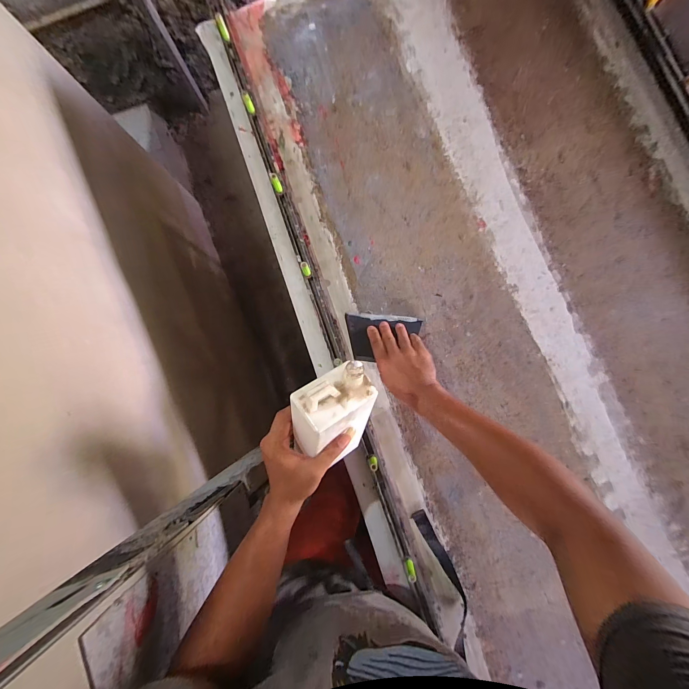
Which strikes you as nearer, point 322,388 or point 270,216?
point 322,388

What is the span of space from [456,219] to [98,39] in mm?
1538

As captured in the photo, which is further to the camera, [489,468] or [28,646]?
[489,468]

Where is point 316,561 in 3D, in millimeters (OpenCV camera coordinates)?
(-52, 410, 586)

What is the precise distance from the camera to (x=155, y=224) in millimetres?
920

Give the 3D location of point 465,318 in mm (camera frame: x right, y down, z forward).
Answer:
(241, -52, 618)

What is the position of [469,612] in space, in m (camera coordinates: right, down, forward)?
(0.223, 0.477, 0.552)

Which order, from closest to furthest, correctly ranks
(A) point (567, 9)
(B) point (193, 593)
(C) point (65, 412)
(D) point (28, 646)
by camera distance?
1. (D) point (28, 646)
2. (C) point (65, 412)
3. (B) point (193, 593)
4. (A) point (567, 9)

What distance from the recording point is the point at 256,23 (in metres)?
0.697

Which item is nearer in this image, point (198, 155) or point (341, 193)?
point (341, 193)

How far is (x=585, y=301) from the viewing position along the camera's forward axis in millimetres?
603

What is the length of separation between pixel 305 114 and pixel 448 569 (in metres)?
0.944

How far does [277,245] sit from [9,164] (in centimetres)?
44.3

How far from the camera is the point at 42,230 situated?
0.525m

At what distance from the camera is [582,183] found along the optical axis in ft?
2.045

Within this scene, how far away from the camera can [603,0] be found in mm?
658

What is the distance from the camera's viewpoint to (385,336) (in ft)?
1.817

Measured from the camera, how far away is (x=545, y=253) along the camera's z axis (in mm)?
619

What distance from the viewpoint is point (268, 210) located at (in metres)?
0.648

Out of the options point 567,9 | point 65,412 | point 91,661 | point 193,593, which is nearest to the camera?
point 91,661

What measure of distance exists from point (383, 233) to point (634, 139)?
1.804ft

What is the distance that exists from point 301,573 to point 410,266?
61.5cm

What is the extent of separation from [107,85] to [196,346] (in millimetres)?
1289
